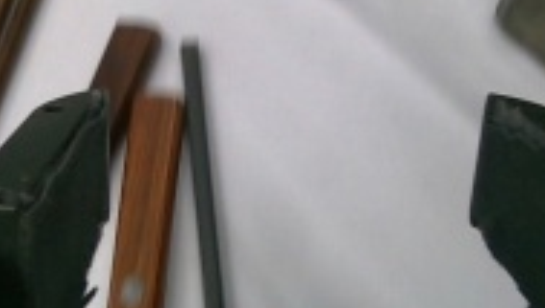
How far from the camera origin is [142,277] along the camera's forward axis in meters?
0.165

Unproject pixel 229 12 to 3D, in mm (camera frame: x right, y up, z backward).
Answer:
(-15, 50, -216)

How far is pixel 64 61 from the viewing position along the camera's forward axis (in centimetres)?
20.9

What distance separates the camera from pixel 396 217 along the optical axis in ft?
0.588

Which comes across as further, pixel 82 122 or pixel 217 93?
pixel 217 93

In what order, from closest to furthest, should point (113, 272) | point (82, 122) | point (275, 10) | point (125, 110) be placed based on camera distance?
point (82, 122)
point (113, 272)
point (125, 110)
point (275, 10)

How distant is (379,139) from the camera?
0.626 feet

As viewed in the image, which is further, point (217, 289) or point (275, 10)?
point (275, 10)

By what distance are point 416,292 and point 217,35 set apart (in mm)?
103

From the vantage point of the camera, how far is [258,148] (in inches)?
7.53

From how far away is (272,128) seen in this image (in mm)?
194

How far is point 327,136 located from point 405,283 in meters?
0.048

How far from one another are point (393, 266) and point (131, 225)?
71 mm

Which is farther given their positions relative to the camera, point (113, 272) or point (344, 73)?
point (344, 73)

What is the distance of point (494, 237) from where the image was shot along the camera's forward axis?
3.89 inches

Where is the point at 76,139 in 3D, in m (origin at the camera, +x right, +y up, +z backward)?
(-0.026, 0.002, -0.081)

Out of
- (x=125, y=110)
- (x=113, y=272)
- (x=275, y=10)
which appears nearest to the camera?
(x=113, y=272)

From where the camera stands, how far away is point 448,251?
6.87 inches

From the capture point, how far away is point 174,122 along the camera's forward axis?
0.184 m

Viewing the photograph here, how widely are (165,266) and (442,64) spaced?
10.6 cm

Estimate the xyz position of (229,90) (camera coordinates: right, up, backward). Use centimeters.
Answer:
(-1.4, 2.1, -20.1)

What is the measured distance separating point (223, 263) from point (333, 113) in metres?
0.057

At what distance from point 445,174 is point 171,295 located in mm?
84
